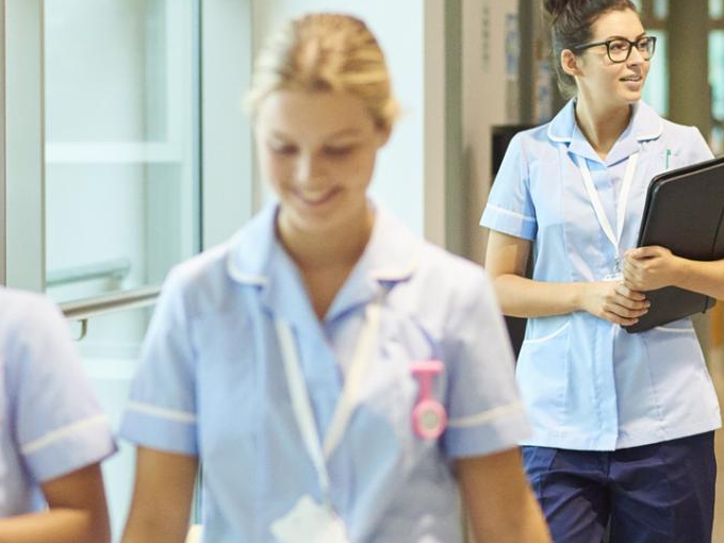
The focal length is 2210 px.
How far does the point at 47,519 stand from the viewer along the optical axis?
233 cm

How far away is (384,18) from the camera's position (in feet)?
23.9

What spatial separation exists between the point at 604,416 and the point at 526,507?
1.89 meters

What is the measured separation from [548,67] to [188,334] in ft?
23.3

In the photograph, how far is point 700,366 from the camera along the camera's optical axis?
171 inches

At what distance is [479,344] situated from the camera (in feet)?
7.85

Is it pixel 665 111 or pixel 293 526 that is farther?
pixel 665 111

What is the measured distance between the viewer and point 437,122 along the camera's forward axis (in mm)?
7452

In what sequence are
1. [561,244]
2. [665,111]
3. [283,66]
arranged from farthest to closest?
[665,111] → [561,244] → [283,66]

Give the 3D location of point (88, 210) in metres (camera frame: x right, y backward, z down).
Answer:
(-0.83, -6.73, -0.19)

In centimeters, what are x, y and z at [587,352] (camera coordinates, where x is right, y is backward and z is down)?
(44, -433, 16)

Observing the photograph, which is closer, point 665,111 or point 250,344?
point 250,344

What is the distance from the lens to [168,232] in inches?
288

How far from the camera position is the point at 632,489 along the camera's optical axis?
435 centimetres

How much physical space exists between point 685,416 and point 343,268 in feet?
6.68

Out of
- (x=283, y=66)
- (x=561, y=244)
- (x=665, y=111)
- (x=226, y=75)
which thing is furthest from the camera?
(x=665, y=111)

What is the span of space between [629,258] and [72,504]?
2.01m

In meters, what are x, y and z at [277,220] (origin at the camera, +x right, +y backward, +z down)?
(-0.09, -2.42, -0.06)

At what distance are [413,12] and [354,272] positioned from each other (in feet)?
16.3

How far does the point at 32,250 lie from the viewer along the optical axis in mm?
6253

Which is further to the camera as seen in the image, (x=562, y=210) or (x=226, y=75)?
(x=226, y=75)

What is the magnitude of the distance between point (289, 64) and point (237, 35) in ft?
16.8

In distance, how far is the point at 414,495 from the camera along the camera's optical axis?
2.35 metres
